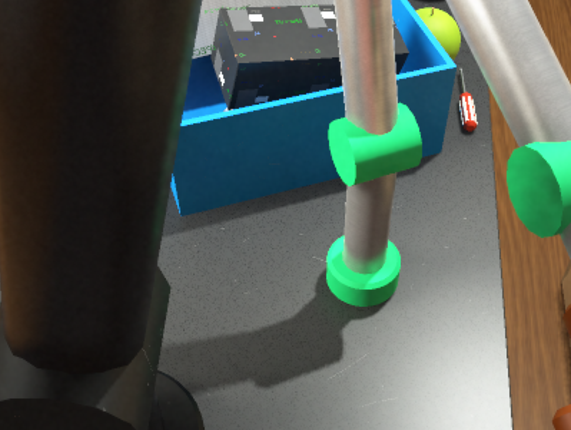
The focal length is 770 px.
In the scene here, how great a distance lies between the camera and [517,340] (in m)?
1.555

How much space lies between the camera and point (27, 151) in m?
0.327

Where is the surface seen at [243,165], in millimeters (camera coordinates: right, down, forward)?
(-41, -50, 790)

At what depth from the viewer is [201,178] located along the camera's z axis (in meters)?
0.785

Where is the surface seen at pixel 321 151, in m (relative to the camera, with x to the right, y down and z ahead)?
(0.038, -0.066, 0.811)

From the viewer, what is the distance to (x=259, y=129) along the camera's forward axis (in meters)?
0.762

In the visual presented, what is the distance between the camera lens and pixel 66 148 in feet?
1.053

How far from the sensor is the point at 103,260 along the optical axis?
0.381m

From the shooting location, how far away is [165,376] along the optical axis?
0.650 m

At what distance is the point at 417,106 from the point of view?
2.650 ft

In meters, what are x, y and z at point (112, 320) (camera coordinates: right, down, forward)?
(-0.093, 0.057, 0.425)

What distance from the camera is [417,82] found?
0.782 m
